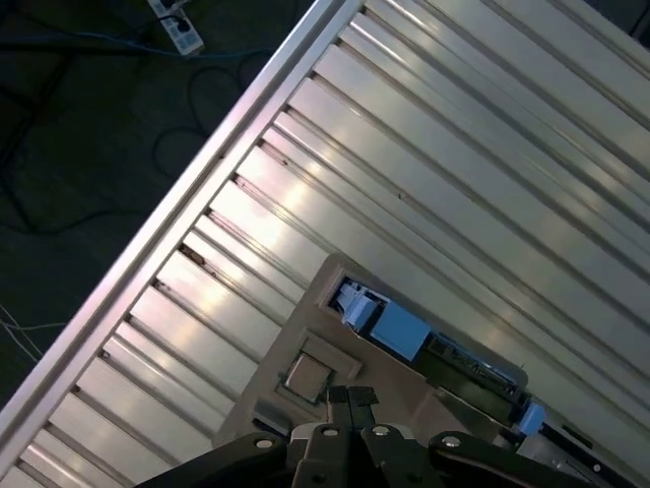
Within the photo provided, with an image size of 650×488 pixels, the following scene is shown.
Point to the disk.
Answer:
[401, 331]

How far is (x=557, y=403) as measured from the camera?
0.373 metres

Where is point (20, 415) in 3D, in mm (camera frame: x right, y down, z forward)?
(-271, 148, 356)

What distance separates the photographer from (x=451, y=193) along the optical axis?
375mm

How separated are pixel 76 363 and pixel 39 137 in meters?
1.118

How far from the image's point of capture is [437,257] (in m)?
0.373

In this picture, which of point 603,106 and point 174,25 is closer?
point 603,106

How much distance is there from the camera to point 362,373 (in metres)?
0.359

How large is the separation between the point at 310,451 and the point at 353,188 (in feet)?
0.964

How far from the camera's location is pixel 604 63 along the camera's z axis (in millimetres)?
381

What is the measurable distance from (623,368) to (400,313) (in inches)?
12.01

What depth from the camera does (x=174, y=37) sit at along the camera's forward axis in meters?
1.180

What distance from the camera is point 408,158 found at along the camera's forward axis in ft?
1.228

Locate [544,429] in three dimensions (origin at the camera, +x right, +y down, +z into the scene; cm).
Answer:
(19.4, 15.8, 35.0)

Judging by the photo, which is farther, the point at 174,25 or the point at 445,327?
the point at 174,25

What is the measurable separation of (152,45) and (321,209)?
1.118 m

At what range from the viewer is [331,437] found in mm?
111

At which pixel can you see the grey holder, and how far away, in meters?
(316, 337), 0.347 meters
